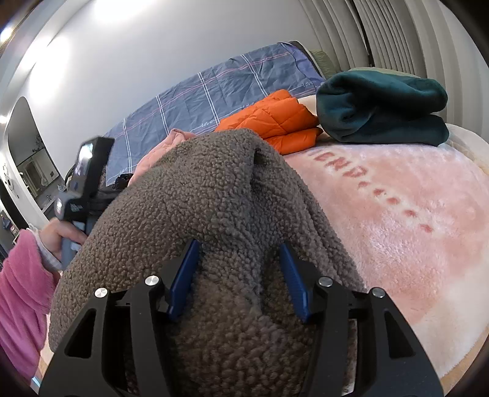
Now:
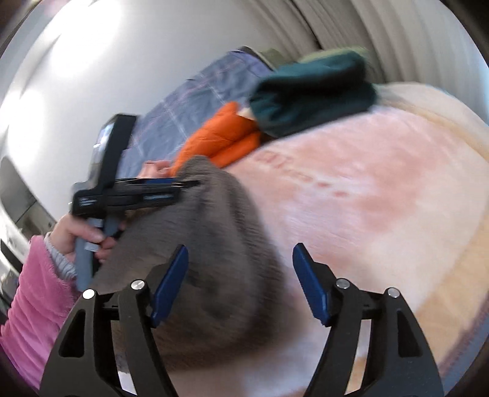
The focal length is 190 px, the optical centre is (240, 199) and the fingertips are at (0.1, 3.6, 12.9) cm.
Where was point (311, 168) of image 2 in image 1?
[394, 190]
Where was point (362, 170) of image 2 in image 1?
[444, 208]
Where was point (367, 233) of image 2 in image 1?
[448, 277]
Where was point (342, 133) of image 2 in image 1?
[418, 160]
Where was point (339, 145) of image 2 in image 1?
[418, 173]
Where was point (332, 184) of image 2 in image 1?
[418, 214]
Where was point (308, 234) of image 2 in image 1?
[393, 266]
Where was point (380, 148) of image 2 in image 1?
[455, 190]
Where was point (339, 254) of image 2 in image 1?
[422, 294]
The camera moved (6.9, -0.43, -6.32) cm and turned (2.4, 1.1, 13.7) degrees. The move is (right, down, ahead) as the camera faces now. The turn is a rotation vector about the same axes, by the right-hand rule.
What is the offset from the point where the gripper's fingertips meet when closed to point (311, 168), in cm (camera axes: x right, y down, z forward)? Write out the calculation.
Match in image 1: (394, 190)
Lens distortion: too large to triangulate
Depth ≈ 22.4 cm
Right of the camera ≈ 9.0 cm
Down from the camera ≈ -3.9 cm
From the fingertips = (right, down, depth) - fingertips = (9.0, -3.9, 22.4) - (0.1, 3.6, 12.9) = (8.9, -7.5, 9.5) cm
Between the fingers? no
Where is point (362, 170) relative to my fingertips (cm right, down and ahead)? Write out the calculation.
Match in image 1: (444, 208)
Lens distortion: too large to triangulate
Depth ≈ 17.1 cm
Right of the camera ≈ 13.1 cm
Down from the camera ≈ -3.1 cm
From the fingertips = (right, down, depth) - fingertips = (13.1, -3.1, 17.1) - (0.1, 3.6, 12.9) = (13.0, -6.7, 4.2) cm
Between the fingers? no
